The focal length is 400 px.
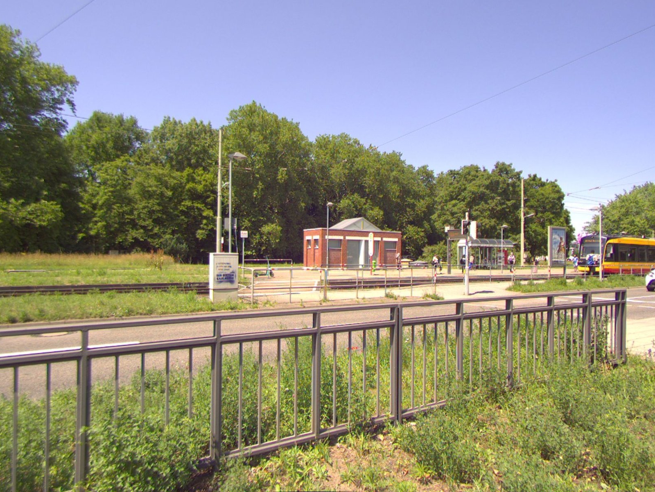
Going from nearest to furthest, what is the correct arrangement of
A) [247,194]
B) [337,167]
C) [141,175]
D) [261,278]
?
[261,278] → [141,175] → [247,194] → [337,167]

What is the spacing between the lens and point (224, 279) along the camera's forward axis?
11.3 metres

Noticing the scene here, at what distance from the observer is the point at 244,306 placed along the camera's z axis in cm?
1105

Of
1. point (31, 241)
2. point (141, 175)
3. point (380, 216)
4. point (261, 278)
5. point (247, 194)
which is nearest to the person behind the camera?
point (261, 278)

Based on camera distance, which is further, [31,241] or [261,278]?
[31,241]

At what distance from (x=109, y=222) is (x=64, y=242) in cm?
793

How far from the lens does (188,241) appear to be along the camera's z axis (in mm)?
50651

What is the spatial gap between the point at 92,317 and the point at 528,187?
2811 inches

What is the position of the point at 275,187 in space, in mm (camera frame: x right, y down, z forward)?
(-7218, -7685, 55637)

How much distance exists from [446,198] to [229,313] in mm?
61697

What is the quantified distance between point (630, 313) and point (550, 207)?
210 feet

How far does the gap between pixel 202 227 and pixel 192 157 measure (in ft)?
41.0

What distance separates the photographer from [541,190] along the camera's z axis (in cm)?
6650

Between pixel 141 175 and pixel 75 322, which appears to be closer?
pixel 75 322

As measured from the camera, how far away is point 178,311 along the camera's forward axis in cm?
1008

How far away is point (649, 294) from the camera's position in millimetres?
16577

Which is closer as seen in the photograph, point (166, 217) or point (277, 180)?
point (166, 217)

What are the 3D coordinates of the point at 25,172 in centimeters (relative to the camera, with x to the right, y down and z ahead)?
(-2885, -670, 3775)

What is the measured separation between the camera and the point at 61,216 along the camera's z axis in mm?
42042

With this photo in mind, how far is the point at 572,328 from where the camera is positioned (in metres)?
4.86

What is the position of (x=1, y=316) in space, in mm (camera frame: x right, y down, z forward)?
(-6932, 1443, 8350)

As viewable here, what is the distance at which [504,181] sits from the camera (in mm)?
60689

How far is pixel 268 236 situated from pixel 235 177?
29.0ft
